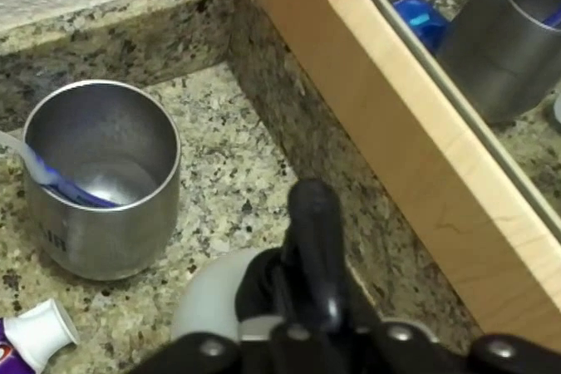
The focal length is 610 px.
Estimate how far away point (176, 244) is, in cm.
40.6
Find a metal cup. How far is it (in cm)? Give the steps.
Position in the image: (101, 132)
Edges: (101, 81), (101, 279)
Apparent span = 279 − 81 = 198 px
Physical span ≈ 11.1 cm
Distance = focal length × physical span / apparent span = 610 × 11.1 / 198 = 34.2 cm
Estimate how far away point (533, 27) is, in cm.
39.7
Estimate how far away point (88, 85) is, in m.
0.32
